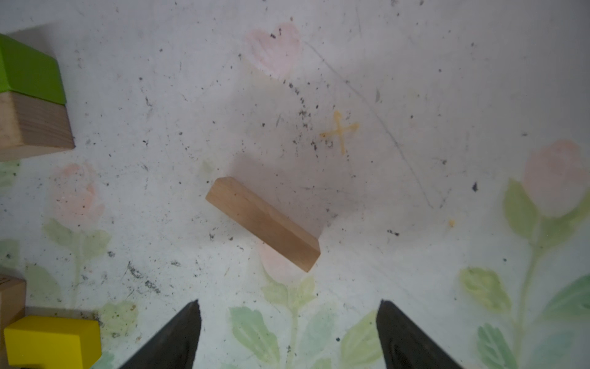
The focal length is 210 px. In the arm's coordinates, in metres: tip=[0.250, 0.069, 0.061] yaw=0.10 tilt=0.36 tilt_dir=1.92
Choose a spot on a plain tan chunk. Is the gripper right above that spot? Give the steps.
Plain tan chunk: pixel (230, 196)
Where the gripper would land: (294, 258)
Error right in the picture ≈ -0.037 m
Error up in the picture ≈ 0.046 m
Picture right, in the arm's axes = (cos(yaw), sin(yaw)) = (cos(0.10), sin(0.10)) = (0.995, 0.100)
Picture up, in the arm's axes = (-sin(yaw), cos(yaw)) = (-0.100, 0.995)
Move = error right · picture right + error up · picture up = -0.037 · (0.995, 0.100) + 0.046 · (-0.100, 0.995) = (-0.041, 0.042) m
New position = tip + move = (0.250, 0.069) + (-0.041, 0.042) = (0.209, 0.111) m
Length of the move = √((-0.041)² + 0.042²) = 0.059 m
Lined up (within 0.02 m)? 0.059 ≥ 0.02, so no
